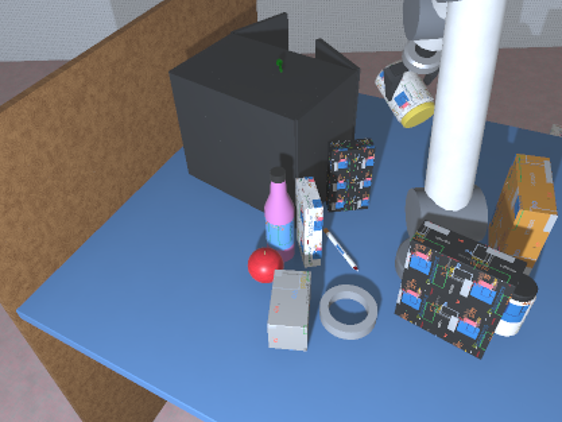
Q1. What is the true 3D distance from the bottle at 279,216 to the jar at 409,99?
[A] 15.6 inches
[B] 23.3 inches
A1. [A] 15.6 inches

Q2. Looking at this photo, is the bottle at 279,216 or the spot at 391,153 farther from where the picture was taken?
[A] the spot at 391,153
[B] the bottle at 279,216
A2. [A] the spot at 391,153

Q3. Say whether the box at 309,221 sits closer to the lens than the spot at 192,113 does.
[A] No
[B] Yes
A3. [B] Yes

